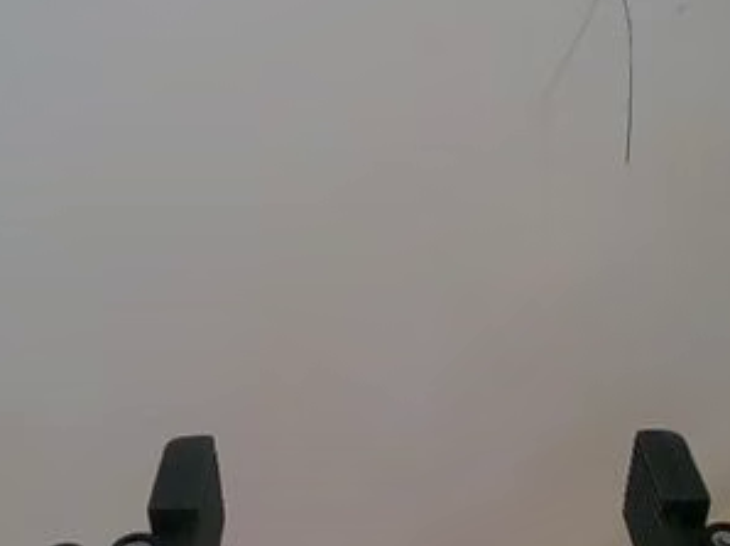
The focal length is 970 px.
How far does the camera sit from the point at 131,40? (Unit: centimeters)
~41.0 cm

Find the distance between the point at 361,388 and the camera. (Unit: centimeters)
~48.6 cm

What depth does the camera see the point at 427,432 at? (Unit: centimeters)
~51.3 cm

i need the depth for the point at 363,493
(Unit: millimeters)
~490 mm

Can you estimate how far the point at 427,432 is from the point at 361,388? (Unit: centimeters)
~5.2 cm

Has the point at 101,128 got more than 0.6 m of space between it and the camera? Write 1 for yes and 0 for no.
0

